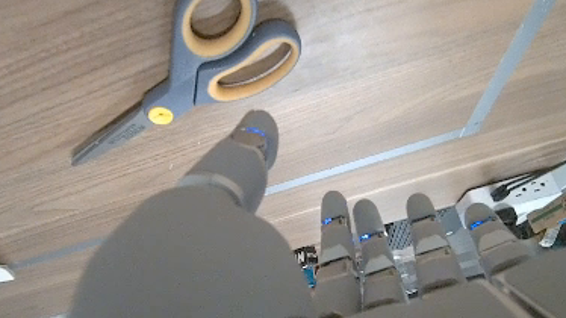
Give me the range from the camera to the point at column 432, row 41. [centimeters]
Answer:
27.2 centimeters
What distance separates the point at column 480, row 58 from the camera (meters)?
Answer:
0.301 meters
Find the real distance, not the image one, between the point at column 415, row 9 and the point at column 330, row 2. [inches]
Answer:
2.5 inches
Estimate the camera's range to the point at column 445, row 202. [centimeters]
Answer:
60.0 centimeters
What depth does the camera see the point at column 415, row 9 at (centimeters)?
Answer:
24.4 centimeters
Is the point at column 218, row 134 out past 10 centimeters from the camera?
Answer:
yes
